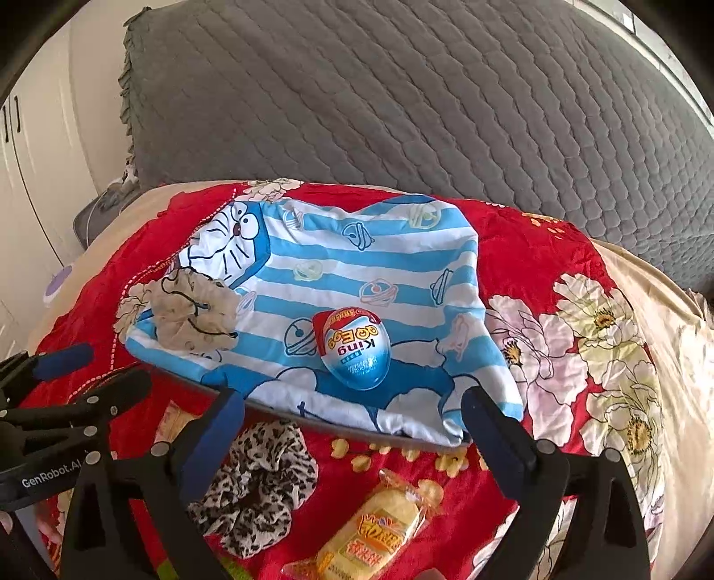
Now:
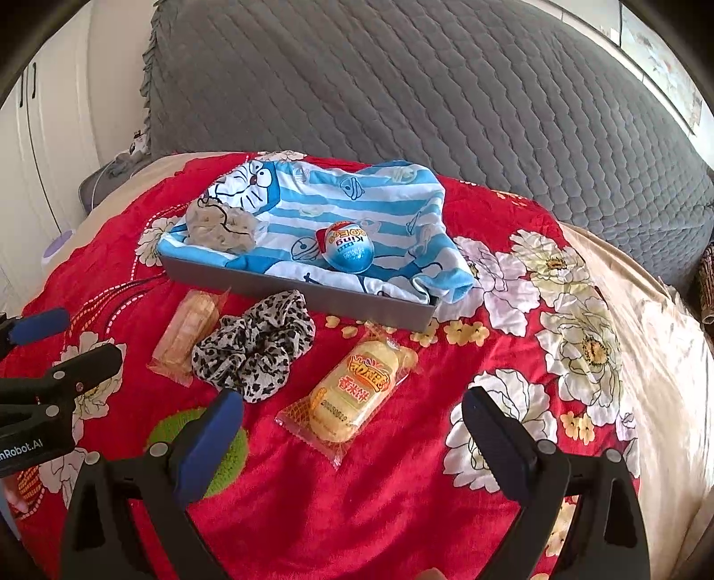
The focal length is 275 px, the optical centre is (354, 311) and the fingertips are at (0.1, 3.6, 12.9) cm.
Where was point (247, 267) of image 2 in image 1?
[227, 384]
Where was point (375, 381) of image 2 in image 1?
[390, 543]
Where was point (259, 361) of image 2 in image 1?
[254, 519]
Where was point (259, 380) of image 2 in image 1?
[257, 541]
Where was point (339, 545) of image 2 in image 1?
out of view
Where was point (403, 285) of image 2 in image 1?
[429, 415]
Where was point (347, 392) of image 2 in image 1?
[357, 557]
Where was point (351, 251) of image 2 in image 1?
[358, 364]
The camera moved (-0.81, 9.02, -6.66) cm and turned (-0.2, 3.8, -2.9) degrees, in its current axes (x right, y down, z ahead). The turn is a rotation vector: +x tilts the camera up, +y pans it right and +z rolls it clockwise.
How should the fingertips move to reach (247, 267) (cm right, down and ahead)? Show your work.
Same point in image 1: (227, 384)
Lens distortion: too large to triangulate
Depth by eye ≈ 24.2 cm
Right of the camera ≈ -10.1 cm
Down from the camera ≈ -4.1 cm
Offset = (right, down, depth) − fingertips = (-10.1, -4.1, 24.2) − (0.1, 3.6, 12.9) = (-10.2, -7.7, 11.3) cm
Would closing now pinch that exact spot? no
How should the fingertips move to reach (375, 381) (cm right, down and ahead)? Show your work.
Same point in image 1: (390, 543)
Lens distortion: too large to triangulate
Depth by eye ≈ 18.7 cm
Right of the camera ≈ 1.5 cm
Down from the camera ≈ 4.9 cm
Offset = (right, down, depth) − fingertips = (1.5, 4.9, 18.7) − (0.1, 3.6, 12.9) = (1.4, 1.3, 5.8) cm
Would closing now pinch that exact spot? no
